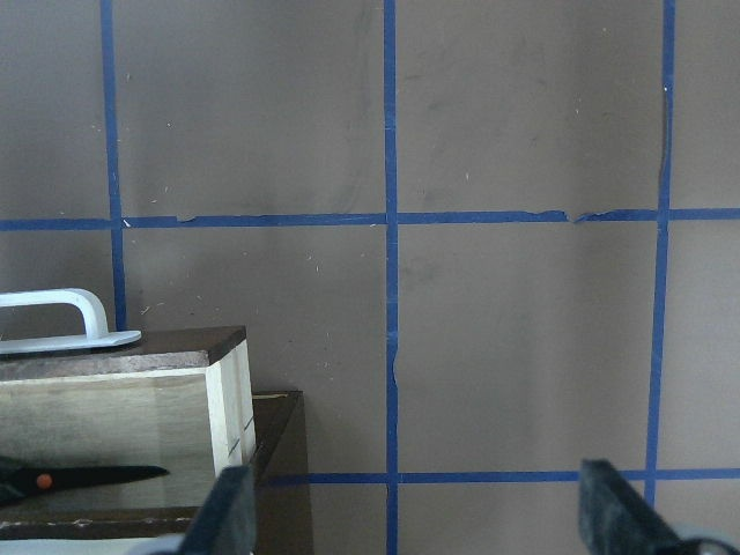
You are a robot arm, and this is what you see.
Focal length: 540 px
Prompt: In your own frame, how far and which ways do you need to move to touch the scissors located at column 21, row 480?
Response: left: 24.6 centimeters, down: 9.5 centimeters, forward: 18.1 centimeters

